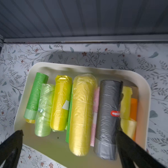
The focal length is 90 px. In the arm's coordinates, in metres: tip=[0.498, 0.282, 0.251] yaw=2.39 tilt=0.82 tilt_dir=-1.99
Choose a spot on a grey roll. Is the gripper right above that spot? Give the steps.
Grey roll: at (107, 116)
Spot straight below the gripper: (88, 124)
Offset right in the picture ≈ 0.039 m
Offset up in the picture ≈ 0.016 m
Picture right, in the arm's axes = (cos(yaw), sin(yaw)) = (cos(2.39), sin(2.39)) = (-0.731, 0.683)
Picture up, in the arm's axes = (-sin(yaw), cos(yaw)) = (-0.683, -0.731)
Move = offset right × picture right + offset up × picture up = 0.039 × (-0.731, 0.683) + 0.016 × (-0.683, -0.731) = (-0.039, 0.015) m
Target = tip + move = (0.498, 0.282) + (-0.039, 0.015) = (0.459, 0.297) m
Distance to move = √((-0.039)² + 0.015²) = 0.042 m
Lined up (within 0.02 m)? 0.042 ≥ 0.02, so no
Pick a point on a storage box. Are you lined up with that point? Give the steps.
Storage box: at (70, 66)
Spot straight below the gripper: (88, 124)
Offset right in the picture ≈ -0.055 m
Offset up in the picture ≈ 0.154 m
Picture right, in the arm's axes = (cos(yaw), sin(yaw)) = (cos(2.39), sin(2.39)) = (-0.731, 0.683)
Picture up, in the arm's axes = (-sin(yaw), cos(yaw)) = (-0.683, -0.731)
Move = offset right × picture right + offset up × picture up = -0.055 × (-0.731, 0.683) + 0.154 × (-0.683, -0.731) = (-0.065, -0.150) m
Target = tip + move = (0.498, 0.282) + (-0.065, -0.150) = (0.433, 0.132) m
Distance to move = √((-0.065)² + (-0.150)²) = 0.163 m
Lined up (within 0.02 m)? 0.163 ≥ 0.02, so no
